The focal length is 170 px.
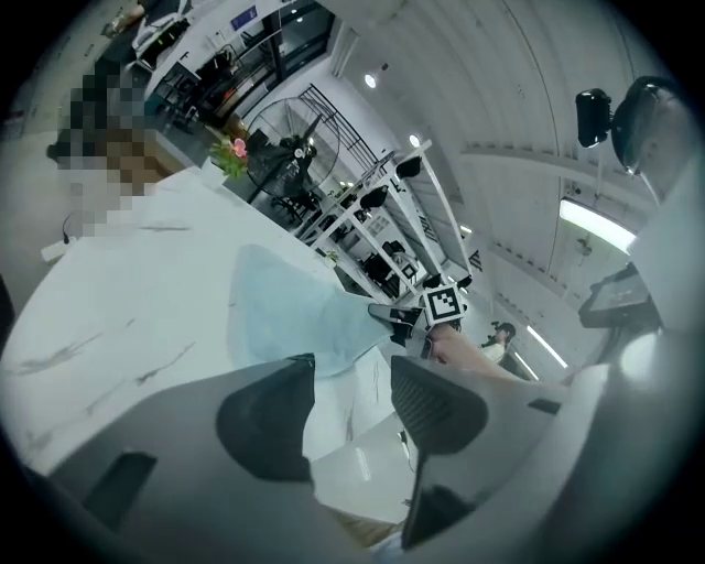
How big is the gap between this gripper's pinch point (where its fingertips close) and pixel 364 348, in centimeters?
25.4

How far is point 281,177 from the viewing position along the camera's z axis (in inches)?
46.43

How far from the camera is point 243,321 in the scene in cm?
22.0

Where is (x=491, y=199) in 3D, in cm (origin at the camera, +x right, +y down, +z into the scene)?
(217.2, -120.8, 199.6)

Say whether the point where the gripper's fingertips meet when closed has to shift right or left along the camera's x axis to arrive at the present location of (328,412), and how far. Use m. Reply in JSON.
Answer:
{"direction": "left", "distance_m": 0.044}

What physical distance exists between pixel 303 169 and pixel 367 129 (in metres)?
6.539

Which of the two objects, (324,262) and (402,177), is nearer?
(324,262)

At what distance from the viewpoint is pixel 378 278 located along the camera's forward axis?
3.021 meters

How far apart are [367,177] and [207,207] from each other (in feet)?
5.800

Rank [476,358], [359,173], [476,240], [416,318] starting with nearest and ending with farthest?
[476,358] → [416,318] → [476,240] → [359,173]

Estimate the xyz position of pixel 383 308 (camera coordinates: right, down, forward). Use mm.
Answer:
(69, 68, 352)

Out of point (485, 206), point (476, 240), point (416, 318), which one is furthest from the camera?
point (476, 240)

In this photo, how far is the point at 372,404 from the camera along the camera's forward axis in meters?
0.303

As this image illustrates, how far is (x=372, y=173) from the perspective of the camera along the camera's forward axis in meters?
1.678

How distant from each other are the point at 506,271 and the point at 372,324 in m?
4.138

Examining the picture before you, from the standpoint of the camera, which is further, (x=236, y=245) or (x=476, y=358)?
(x=236, y=245)

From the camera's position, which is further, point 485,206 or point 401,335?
point 485,206

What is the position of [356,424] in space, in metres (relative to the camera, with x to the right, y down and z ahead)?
(0.008, 0.253, 0.231)

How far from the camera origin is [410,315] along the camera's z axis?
1.050ft

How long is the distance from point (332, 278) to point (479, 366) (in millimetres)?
600

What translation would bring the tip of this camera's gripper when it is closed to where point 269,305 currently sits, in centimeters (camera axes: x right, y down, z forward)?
(-16.2, -0.1, 18.0)

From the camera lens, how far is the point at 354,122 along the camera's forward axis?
5104mm

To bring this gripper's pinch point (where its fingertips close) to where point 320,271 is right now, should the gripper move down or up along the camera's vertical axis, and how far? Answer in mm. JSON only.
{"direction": "up", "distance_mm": 77}

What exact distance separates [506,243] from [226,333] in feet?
12.357

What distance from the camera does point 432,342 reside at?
299 mm

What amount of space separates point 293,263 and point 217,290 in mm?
298

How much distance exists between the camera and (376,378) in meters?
0.397
